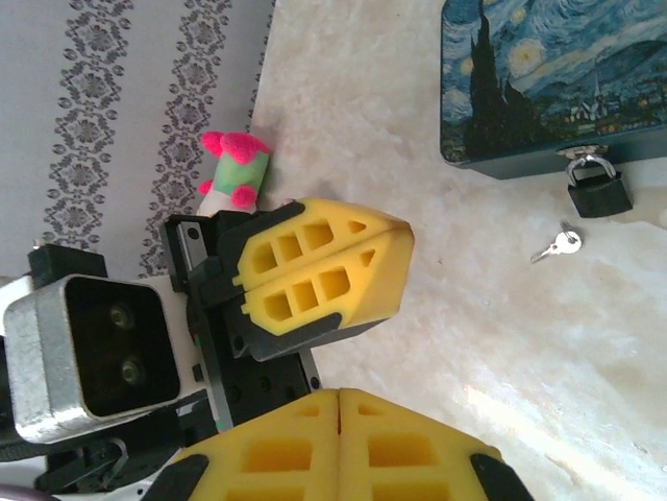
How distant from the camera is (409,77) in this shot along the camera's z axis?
0.414 metres

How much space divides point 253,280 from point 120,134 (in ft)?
1.754

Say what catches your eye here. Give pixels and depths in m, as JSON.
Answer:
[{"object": "starry-night tin", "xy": [552, 85], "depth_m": 0.243}, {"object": "small silver key", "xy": [558, 245], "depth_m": 0.306}, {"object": "small dark padlock", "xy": [596, 190], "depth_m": 0.264}]

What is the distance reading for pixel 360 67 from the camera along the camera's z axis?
0.465m

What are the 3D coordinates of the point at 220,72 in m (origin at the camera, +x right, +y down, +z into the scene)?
(-0.178, -0.287, 0.641)

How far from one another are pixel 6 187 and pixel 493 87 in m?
0.572

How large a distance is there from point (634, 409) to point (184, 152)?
63.1cm

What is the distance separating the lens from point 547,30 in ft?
0.808

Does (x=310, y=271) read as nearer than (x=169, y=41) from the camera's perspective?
Yes

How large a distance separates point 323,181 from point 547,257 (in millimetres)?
274

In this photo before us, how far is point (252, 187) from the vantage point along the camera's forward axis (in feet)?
1.816

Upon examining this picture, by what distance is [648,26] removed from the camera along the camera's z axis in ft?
0.691

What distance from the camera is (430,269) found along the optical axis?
386 mm

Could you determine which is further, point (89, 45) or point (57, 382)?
point (89, 45)

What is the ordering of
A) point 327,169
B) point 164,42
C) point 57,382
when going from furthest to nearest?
point 164,42 → point 327,169 → point 57,382

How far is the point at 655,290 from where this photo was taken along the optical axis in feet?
0.862

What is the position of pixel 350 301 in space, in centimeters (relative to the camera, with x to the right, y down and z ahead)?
(0.6, 1.6, 13.9)

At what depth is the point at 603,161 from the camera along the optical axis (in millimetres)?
252
